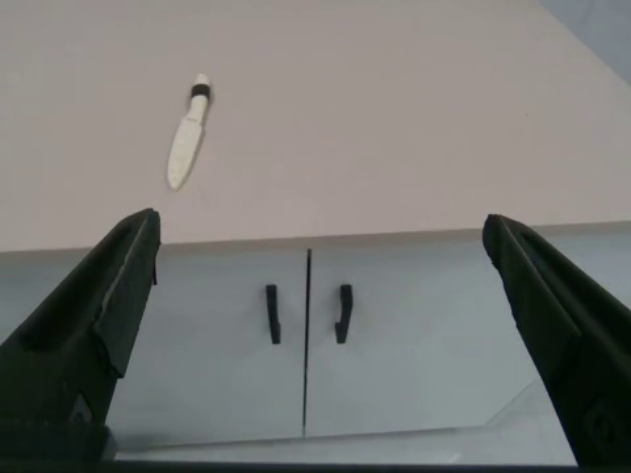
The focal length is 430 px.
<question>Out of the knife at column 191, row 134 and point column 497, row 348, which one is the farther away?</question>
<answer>point column 497, row 348</answer>
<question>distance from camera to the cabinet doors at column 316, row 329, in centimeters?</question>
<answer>54.8 cm</answer>
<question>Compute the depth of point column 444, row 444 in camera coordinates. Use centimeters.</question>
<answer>94.2 cm</answer>
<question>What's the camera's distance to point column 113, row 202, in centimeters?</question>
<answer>38.0 cm</answer>
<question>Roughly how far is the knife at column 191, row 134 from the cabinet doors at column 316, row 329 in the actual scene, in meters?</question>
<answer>0.279 m</answer>
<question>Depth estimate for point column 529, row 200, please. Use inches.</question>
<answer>16.6 in</answer>
